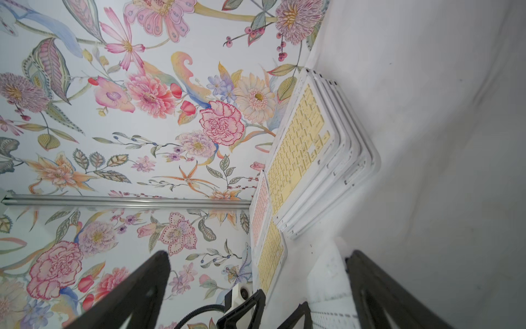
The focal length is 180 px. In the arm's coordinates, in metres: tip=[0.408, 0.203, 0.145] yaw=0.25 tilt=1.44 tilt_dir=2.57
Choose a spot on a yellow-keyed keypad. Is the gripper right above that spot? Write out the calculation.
Yellow-keyed keypad: pixel (293, 160)
Where the gripper would land: (461, 258)
Offset right in the picture ≈ -0.169 m
Offset up in the picture ≈ 0.118 m
Picture right, in the arm's axes = (cos(yaw), sin(yaw)) = (cos(0.25), sin(0.25)) = (0.969, 0.247)
Picture up, in the arm's axes = (-sin(yaw), cos(yaw)) = (-0.247, 0.969)
Move = offset right × picture right + offset up × picture up = -0.169 × (0.969, 0.247) + 0.118 × (-0.247, 0.969) = (-0.193, 0.073) m
Goal = tip + move = (0.408, 0.203) + (-0.193, 0.073) = (0.215, 0.276) m
Distance to move = √((-0.193)² + 0.073²) = 0.206 m
Lined up (within 0.02 m)? 0.206 ≥ 0.02, so no
